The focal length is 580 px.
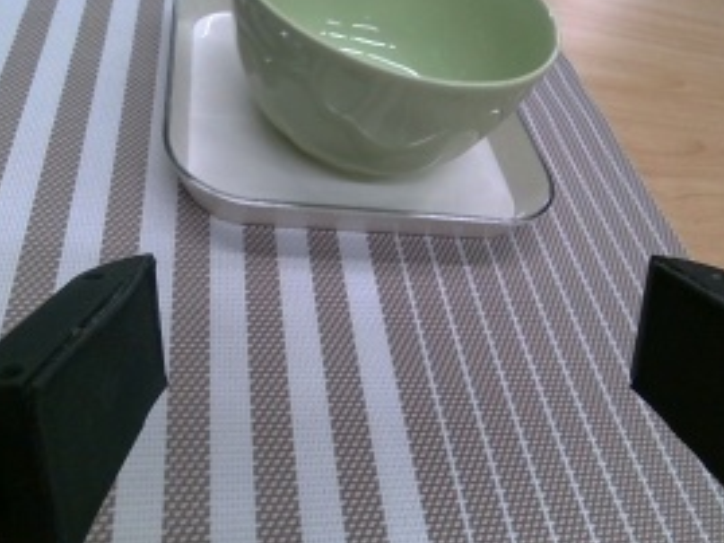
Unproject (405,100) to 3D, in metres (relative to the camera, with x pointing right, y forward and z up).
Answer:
(0.013, 0.171, 0.051)

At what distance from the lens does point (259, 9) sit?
16.8cm

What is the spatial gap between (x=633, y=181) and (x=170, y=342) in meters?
0.232

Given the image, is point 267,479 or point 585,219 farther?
point 585,219

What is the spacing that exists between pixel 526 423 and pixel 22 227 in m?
0.170

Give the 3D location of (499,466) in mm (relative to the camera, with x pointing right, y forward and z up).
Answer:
(40, 175, -57)

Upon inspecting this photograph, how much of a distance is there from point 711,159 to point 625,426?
0.197 metres

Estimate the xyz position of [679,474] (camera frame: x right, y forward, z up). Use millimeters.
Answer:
(102, 191, -65)

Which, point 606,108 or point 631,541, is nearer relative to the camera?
point 631,541

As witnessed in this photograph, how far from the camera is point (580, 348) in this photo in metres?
0.211

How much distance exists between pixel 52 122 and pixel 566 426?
208 millimetres

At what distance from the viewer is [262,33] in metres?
0.174

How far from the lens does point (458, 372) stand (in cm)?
19.1

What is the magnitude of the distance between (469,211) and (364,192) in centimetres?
4.4

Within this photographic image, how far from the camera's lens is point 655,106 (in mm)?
342

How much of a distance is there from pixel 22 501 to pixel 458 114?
0.154 m

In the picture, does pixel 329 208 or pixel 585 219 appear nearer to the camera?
pixel 329 208

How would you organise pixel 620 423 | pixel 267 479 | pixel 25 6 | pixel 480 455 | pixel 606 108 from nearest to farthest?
pixel 267 479 → pixel 480 455 → pixel 620 423 → pixel 25 6 → pixel 606 108

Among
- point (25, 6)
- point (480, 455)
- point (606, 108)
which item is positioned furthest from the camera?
point (606, 108)

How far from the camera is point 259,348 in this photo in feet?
0.578

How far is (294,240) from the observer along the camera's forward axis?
0.673ft

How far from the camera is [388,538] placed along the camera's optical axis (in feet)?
0.505

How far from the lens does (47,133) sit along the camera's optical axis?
20.3cm
